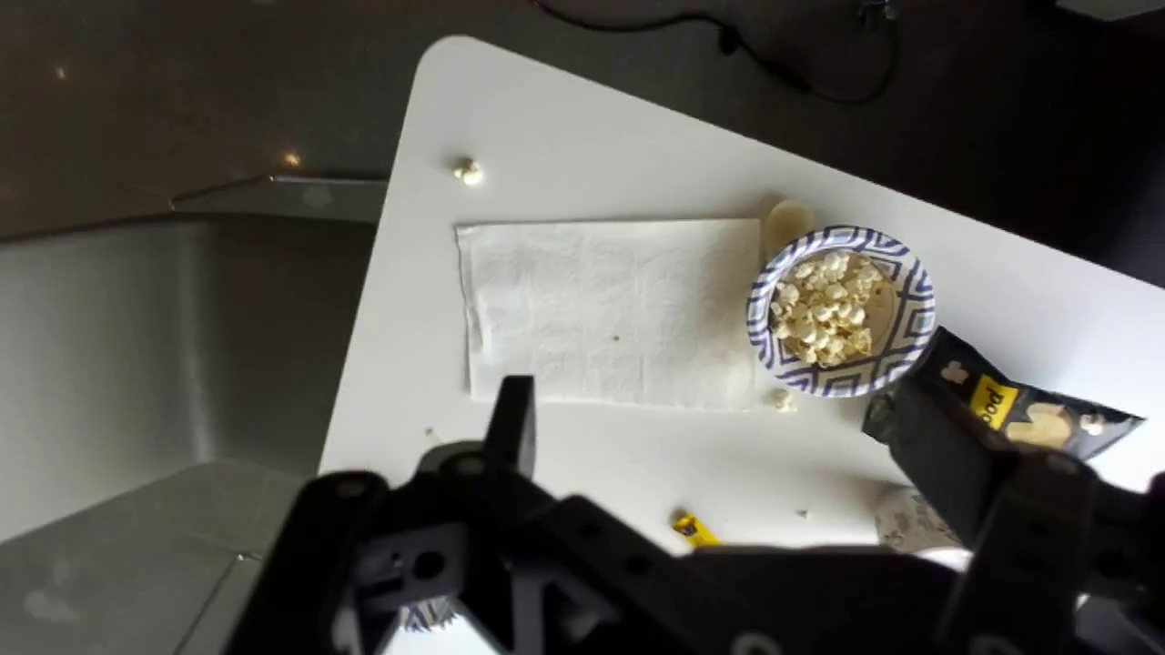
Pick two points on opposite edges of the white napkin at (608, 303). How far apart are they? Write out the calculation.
Real span ≈ 17.6 cm
Edge pixels: (607, 222), (610, 402)
Span in the image = √((610 − 607)² + (402 − 222)²) = 180 px
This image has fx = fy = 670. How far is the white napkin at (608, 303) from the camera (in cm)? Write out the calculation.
Distance from the camera = focal length × real span ÷ span in the image = 670 × 17.6 ÷ 180 = 65.5 cm
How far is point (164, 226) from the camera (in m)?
0.996
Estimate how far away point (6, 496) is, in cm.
92.4
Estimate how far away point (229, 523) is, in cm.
174.4
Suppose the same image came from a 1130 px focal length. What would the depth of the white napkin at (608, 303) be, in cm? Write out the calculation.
Distance from the camera = focal length × real span ÷ span in the image = 1130 × 17.6 ÷ 180 = 110.5 cm
